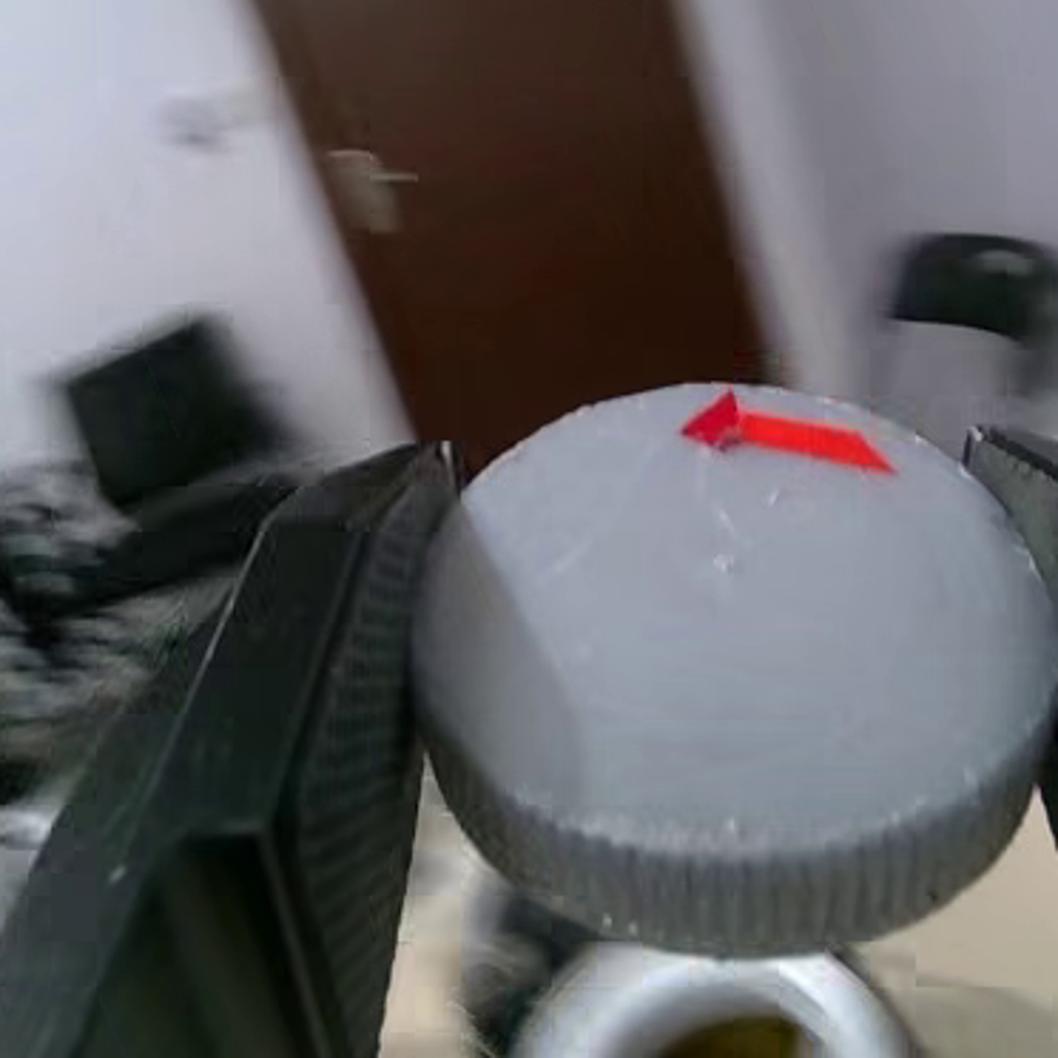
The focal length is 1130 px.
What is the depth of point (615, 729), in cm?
7.4
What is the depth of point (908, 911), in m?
0.072
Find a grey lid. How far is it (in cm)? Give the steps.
Location: (735, 649)
Edges: (416, 611), (1047, 730)
Span in pixels = sqrt((1047 - 416)**2 + (730 - 611)**2) = 642 px
Physical span ~ 4.6 cm
Depth = focal length * physical span / span in pixels = 1130 * 4.6 / 642 = 8.1 cm
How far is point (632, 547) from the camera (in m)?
0.086
